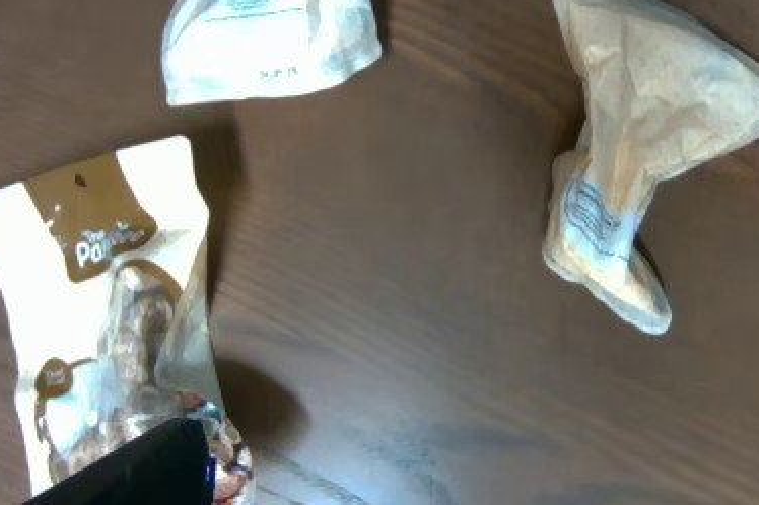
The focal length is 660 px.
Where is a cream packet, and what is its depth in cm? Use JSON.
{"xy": [268, 33], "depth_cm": 36.3}
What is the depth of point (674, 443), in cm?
38.2
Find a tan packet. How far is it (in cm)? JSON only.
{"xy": [88, 234], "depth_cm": 37.7}
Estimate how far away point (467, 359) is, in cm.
38.7
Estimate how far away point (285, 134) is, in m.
0.404
